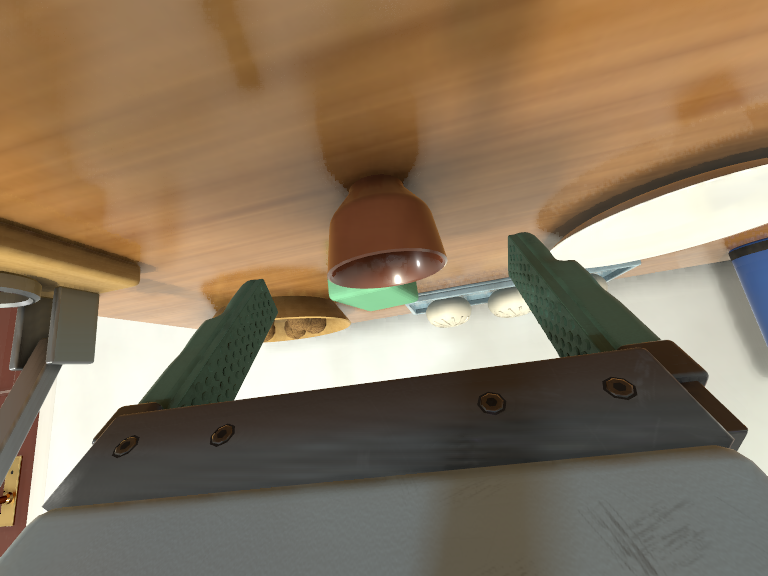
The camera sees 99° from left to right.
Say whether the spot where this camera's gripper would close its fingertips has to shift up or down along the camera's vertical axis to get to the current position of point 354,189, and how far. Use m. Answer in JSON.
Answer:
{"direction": "up", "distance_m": 0.048}

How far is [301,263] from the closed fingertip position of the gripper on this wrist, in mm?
161

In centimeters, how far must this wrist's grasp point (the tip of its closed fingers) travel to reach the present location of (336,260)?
2.6

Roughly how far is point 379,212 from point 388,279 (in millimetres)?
62

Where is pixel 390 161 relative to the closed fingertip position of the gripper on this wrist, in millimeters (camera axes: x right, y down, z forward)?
(3, -59, 17)

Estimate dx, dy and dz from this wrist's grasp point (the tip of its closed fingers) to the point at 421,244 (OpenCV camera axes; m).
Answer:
(0.017, -0.015, 0.003)

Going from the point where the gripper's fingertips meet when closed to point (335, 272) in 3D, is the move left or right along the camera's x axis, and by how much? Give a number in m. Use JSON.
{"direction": "left", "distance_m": 0.028}

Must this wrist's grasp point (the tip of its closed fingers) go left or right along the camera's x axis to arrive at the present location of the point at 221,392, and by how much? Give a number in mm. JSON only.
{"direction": "left", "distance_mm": 55}

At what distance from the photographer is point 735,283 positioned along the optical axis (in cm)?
56.3

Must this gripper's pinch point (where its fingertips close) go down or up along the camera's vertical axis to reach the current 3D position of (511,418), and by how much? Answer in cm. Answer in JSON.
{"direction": "down", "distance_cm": 2.7}

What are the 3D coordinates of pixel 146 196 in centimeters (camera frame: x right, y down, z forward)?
(-12.2, -4.7, 17.0)

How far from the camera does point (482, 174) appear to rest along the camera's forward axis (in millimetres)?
193

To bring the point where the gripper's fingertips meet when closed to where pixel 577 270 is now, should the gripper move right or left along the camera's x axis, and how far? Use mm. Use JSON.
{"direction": "right", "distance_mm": 63}

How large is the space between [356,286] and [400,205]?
6.4 cm

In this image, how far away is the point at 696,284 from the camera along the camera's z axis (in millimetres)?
574

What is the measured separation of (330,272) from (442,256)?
0.058m

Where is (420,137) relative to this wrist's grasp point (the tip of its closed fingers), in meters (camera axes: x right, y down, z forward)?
(0.017, -0.065, 0.002)

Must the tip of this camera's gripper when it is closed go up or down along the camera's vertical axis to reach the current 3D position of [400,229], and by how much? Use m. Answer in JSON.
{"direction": "up", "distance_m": 0.022}

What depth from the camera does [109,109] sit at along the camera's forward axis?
11.8 cm

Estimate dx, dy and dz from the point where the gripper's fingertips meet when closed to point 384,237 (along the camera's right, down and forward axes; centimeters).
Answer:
(0.0, -1.8, 0.0)
